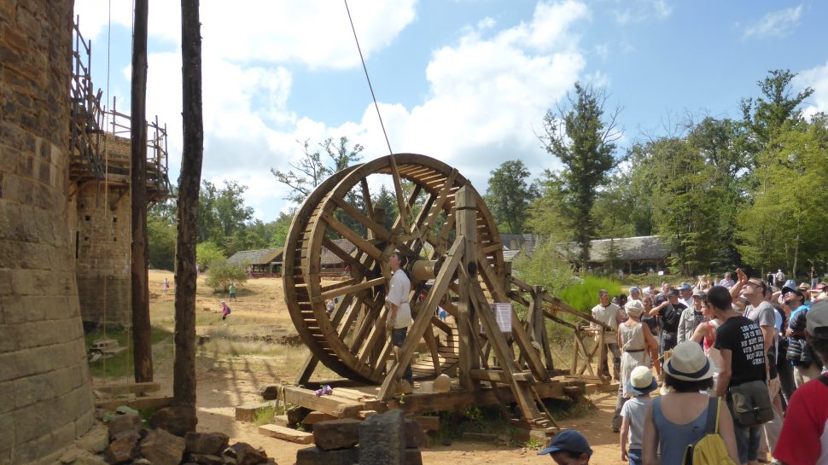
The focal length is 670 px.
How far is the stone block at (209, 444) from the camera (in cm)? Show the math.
Edges: (185, 443), (229, 443)
True size: about 37.7 cm
Size in the image = 229 - 185 = 44 px
Depth = focal length * true size / size in the image = 670 * 37.7 / 44 = 574.1 cm
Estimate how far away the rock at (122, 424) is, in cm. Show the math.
Edges: (107, 428), (141, 421)
True size: about 29.4 cm
Size in the image = sqrt((141 - 107)^2 + (428 - 421)^2) = 35 px
Depth = focal length * true size / size in the image = 670 * 29.4 / 35 = 562.8 cm
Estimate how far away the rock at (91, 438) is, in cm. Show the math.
Edges: (78, 448), (105, 425)
True size: about 28.1 cm
Size in the image = sqrt((105 - 78)^2 + (448 - 425)^2) = 35 px
Depth = focal length * true size / size in the image = 670 * 28.1 / 35 = 537.9 cm
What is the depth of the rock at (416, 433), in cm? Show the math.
Edges: (412, 419), (412, 448)
True size: about 24.6 cm
Size in the image = 448 - 419 = 29 px
Depth = focal length * true size / size in the image = 670 * 24.6 / 29 = 568.3 cm
